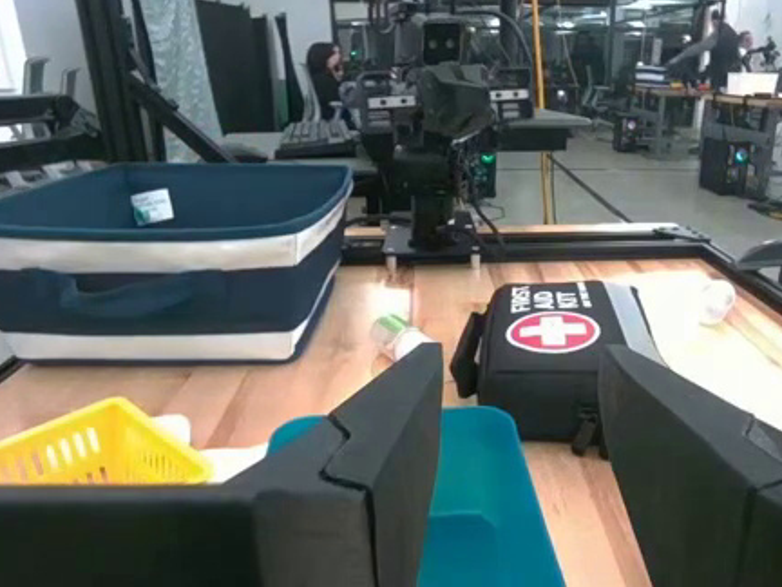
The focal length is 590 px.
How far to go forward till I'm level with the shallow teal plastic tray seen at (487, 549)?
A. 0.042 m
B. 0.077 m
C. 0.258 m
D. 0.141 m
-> D. 0.141 m
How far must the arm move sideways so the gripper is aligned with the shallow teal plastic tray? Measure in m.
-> left by 0.004 m
